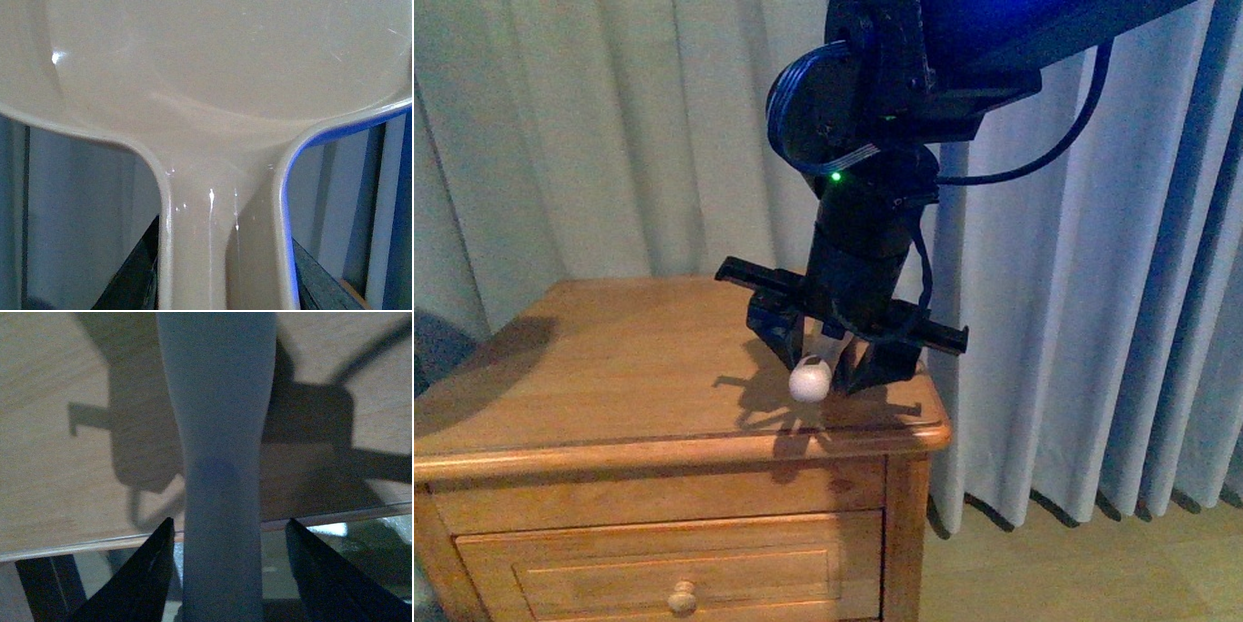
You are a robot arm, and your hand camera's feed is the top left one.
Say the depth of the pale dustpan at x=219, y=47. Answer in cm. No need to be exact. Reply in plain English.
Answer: Measured from the camera, the pale dustpan at x=219, y=47 is 17 centimetres away.
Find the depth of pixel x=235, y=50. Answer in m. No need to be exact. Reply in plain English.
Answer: From where the picture was taken, pixel x=235, y=50 is about 0.17 metres away.
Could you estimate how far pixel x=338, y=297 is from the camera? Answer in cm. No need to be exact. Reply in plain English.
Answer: The range from the camera to pixel x=338, y=297 is 7 centimetres.
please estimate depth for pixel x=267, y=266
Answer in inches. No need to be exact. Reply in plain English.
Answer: The range from the camera to pixel x=267, y=266 is 3 inches.
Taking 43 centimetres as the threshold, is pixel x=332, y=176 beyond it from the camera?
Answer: Yes
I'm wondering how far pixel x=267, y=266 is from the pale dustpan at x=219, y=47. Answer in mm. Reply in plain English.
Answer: distance from the pale dustpan at x=219, y=47 to pixel x=267, y=266 is roughly 118 millimetres
